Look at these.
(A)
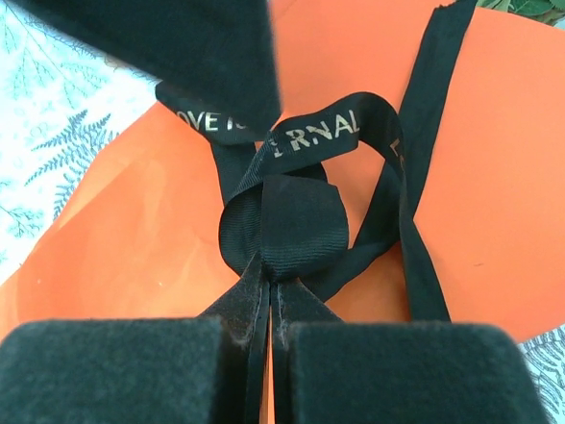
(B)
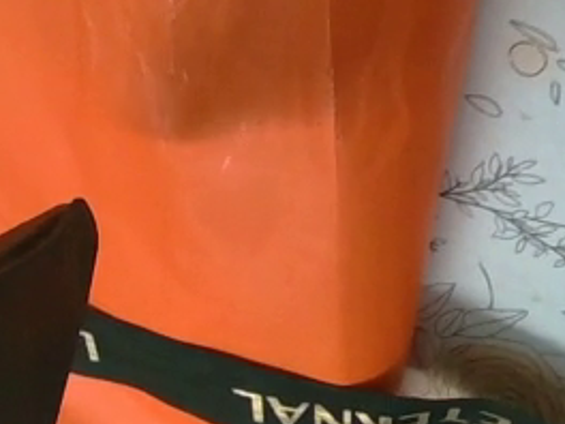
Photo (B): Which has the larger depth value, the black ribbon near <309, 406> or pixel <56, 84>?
The black ribbon near <309, 406>.
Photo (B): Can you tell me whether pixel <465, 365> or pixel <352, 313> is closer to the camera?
Pixel <352, 313>.
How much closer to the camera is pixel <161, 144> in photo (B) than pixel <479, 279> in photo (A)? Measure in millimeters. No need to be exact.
28 millimeters.
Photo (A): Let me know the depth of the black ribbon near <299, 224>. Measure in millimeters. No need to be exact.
Roughly 114 millimeters.
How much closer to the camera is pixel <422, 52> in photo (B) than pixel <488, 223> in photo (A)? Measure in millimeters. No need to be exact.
59 millimeters.
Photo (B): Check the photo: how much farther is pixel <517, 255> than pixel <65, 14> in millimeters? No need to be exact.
Roughly 26 millimeters.
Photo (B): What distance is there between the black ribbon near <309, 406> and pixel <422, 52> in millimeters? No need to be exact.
Roughly 93 millimeters.
